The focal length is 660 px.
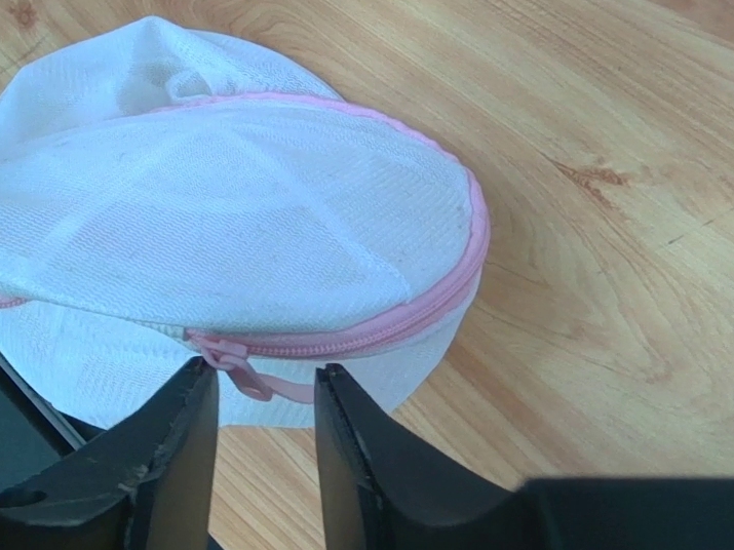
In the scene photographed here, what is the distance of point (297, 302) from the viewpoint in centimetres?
14.3

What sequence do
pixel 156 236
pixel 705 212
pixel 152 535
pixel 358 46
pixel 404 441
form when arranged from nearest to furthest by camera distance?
pixel 152 535, pixel 404 441, pixel 156 236, pixel 705 212, pixel 358 46

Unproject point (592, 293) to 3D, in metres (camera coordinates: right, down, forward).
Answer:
(0.076, 0.007, 0.239)

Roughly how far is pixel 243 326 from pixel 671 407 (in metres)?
0.160

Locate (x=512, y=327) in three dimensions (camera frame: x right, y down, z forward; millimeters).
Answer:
(51, 19, 245)

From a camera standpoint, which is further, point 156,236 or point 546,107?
point 546,107

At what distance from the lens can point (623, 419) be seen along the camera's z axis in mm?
236

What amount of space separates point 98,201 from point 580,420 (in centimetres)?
17.8

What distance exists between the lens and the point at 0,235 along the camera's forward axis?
0.422 ft

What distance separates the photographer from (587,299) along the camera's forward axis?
0.239 metres

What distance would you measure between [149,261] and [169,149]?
0.105ft

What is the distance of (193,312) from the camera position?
0.444ft

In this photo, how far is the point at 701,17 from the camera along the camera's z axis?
0.235 m

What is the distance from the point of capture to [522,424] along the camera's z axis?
0.797ft

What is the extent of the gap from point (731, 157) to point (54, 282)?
0.690 feet

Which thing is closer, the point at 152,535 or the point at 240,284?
the point at 152,535

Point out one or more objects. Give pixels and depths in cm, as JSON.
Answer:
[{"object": "wooden tabletop", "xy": [698, 165], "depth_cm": 23.4}]

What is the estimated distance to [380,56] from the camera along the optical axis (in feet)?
0.848
